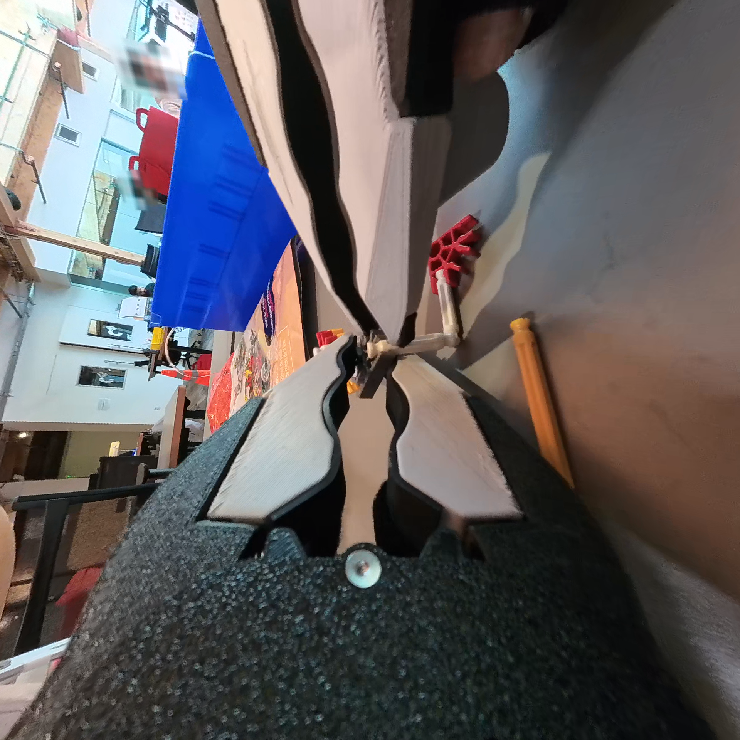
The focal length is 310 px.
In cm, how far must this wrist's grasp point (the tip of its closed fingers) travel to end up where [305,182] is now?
7.5

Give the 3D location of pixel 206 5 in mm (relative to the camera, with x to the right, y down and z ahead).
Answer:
(-47, -104, 89)

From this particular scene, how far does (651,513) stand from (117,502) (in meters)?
1.822

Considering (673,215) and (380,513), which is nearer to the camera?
(673,215)

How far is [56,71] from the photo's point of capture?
4924mm

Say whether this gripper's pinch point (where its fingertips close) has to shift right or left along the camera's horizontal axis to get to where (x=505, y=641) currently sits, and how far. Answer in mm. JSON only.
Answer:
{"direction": "right", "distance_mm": 19}

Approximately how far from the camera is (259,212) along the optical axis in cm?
25.2

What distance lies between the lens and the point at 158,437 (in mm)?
3328

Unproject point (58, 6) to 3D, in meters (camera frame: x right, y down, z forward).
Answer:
(-4.481, -5.222, 4.459)

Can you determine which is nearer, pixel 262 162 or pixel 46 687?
pixel 46 687

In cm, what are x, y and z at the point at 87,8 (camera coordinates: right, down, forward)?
(-425.9, -544.3, 467.7)

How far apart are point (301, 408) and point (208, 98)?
19.9 cm

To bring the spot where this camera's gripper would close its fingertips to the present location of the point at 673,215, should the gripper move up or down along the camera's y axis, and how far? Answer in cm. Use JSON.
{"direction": "up", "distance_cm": 2.3}

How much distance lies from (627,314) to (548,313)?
0.020m

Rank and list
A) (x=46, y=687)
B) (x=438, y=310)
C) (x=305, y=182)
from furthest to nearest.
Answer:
1. (x=438, y=310)
2. (x=305, y=182)
3. (x=46, y=687)

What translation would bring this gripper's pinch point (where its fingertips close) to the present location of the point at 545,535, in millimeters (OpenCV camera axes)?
(34, 47, -92)

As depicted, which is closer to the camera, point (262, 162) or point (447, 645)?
point (447, 645)

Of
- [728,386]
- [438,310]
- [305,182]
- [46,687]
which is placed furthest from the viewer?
[438,310]

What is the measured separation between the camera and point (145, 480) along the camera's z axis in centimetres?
124.8

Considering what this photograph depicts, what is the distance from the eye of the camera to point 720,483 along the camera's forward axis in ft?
0.214

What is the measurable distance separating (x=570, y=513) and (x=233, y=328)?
40.1 cm

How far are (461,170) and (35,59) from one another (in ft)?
26.477

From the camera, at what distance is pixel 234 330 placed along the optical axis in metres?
0.396

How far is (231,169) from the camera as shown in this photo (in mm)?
214

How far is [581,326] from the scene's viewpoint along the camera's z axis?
0.090 m

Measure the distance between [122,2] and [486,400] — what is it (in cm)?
844.8

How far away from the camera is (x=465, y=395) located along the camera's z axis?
96mm
